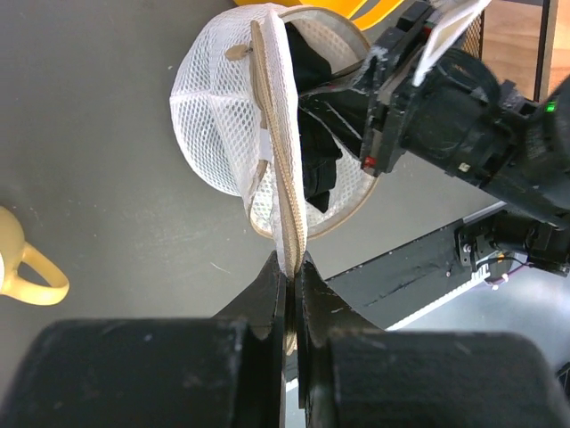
Question: depth check: the point at (381, 366) beyond the point at (65, 27)?
A. No B. Yes
Answer: A

Question: Please determine whether the point at (376, 251) is closer to the camera than the point at (456, 49).
A. Yes B. No
Answer: B

Question: Is the point at (125, 76) or is the point at (525, 188) the farther one from the camera?
A. the point at (525, 188) B. the point at (125, 76)
Answer: B

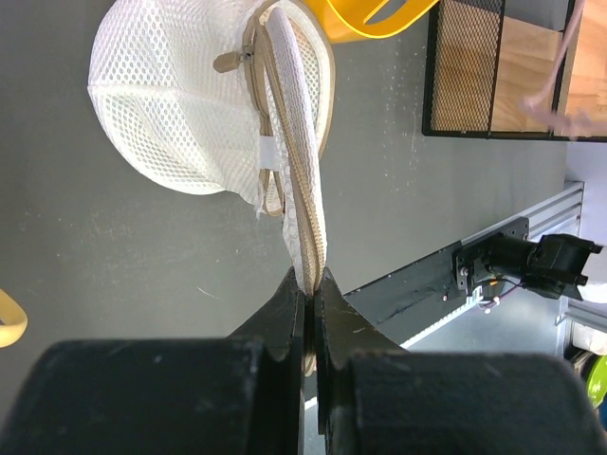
Question: depth check: the point at (178, 245) beyond the point at (578, 199)?
A. Yes B. No
Answer: B

Question: Please determine whether the point at (423, 181) is closer to the camera than the point at (42, 204).
A. No B. Yes
Answer: A

Question: Is the point at (468, 18) or is the point at (77, 114) the farther one from the camera?
A. the point at (468, 18) B. the point at (77, 114)
Answer: A

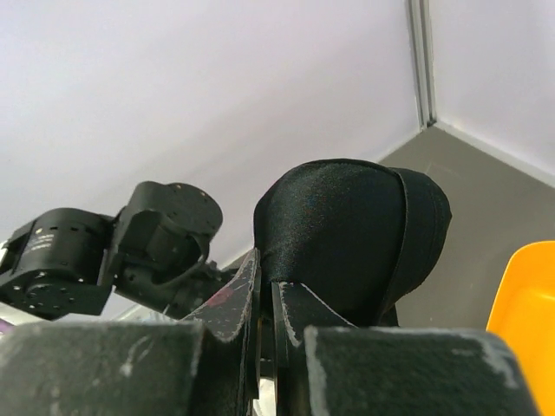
Question: depth check: the point at (482, 141) beyond the point at (324, 260)?
A. Yes B. No
Answer: A

Question: Please determine whether the point at (287, 61) is closer to the camera than the point at (128, 249).
A. Yes B. No
Answer: B

